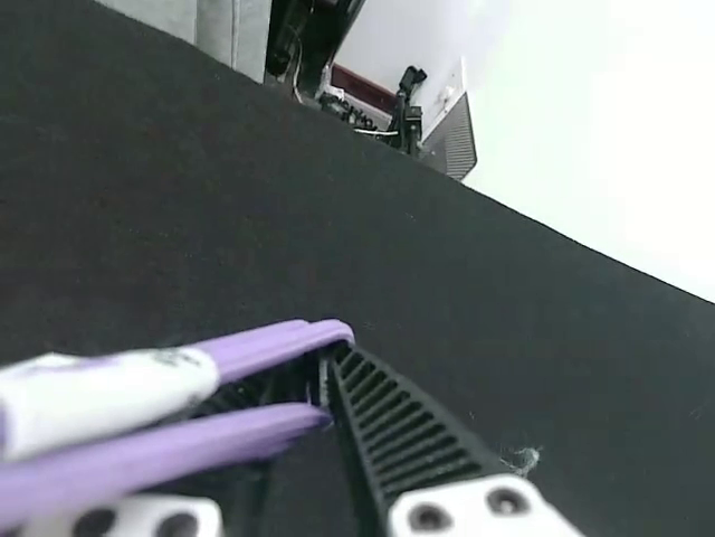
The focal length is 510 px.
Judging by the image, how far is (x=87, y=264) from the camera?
0.557 ft

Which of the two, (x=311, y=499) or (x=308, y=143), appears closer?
(x=311, y=499)

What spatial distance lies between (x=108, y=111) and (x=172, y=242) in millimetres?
63

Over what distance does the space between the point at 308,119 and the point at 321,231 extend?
6.3 cm

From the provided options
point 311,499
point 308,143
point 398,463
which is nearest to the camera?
point 398,463

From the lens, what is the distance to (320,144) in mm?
240

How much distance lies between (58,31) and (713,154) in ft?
1.771

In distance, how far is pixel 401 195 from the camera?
246mm

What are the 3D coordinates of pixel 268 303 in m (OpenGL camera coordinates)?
(-0.031, -0.015, -0.189)

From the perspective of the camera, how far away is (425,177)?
0.851 ft

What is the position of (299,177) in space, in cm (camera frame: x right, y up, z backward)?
(-2.3, 3.8, -22.5)

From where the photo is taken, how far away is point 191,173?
203 mm

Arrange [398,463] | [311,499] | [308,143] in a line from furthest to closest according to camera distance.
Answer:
[308,143]
[311,499]
[398,463]

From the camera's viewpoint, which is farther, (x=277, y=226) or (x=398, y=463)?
(x=277, y=226)

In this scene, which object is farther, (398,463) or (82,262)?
(82,262)

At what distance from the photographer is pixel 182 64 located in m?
0.229

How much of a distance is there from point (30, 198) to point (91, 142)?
0.032 m

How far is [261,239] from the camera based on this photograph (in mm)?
202

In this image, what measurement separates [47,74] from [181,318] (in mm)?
113

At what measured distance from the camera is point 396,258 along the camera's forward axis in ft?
0.738

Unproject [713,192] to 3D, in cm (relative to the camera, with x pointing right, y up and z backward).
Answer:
(33.9, 6.6, -47.5)

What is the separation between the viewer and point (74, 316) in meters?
0.160

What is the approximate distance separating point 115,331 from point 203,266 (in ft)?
0.123
